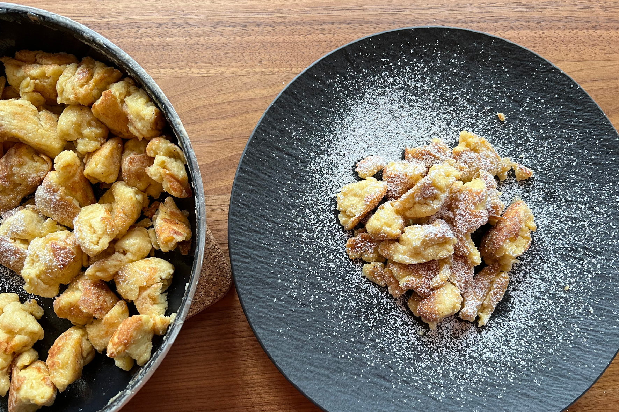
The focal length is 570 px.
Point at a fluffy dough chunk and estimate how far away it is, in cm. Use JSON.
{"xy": [420, 244], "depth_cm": 38.6}
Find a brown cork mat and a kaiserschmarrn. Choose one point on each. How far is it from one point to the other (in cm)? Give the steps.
Brown cork mat: pixel (211, 276), depth ≈ 42.3 cm
Kaiserschmarrn: pixel (438, 227), depth ≈ 38.9 cm
Offset in the image plane ≈ 16.4 cm
Depth offset = 42.3 - 38.9 = 3.4 cm
Distance = √(offset in the image plane² + depth offset²) = √(16.4² + 3.4²) = 16.7 cm
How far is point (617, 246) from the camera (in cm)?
42.4
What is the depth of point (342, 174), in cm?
42.5
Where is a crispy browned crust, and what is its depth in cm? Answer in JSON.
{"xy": [69, 356], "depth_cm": 37.3}
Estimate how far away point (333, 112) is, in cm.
42.8
